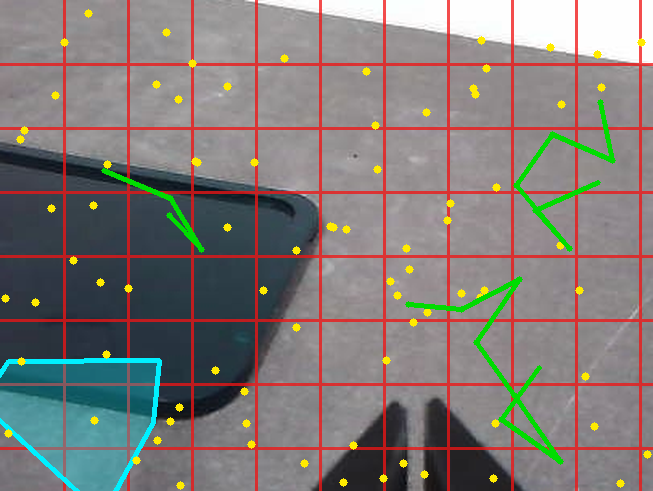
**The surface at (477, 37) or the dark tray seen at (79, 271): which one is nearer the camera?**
dark tray seen at (79, 271)

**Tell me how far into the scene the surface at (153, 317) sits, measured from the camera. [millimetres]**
318

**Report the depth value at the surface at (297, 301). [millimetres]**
338

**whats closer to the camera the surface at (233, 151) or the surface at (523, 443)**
surface at (523, 443)

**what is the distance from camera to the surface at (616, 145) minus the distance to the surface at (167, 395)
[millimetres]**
225

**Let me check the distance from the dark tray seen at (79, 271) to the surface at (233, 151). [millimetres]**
143

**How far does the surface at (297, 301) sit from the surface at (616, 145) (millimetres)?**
293

